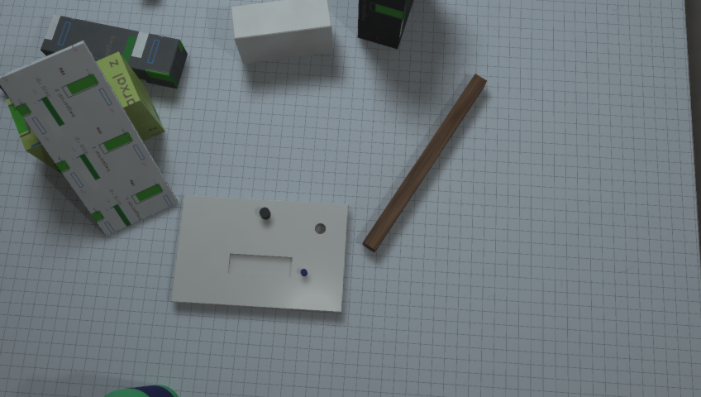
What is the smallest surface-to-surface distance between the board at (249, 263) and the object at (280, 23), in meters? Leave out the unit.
0.139
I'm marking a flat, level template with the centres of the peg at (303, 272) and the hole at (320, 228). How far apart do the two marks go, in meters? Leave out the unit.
0.043
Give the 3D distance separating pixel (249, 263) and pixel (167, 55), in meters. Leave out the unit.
0.211
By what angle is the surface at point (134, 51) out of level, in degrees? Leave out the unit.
0
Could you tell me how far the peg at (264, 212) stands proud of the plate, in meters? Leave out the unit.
0.009
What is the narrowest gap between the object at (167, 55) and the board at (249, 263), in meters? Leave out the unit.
0.111
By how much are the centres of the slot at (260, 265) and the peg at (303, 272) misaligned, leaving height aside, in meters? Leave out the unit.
0.040
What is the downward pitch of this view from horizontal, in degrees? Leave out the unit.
76
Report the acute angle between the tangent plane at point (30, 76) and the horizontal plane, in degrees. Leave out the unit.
49
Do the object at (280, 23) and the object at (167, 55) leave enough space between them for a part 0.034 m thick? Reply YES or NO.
YES
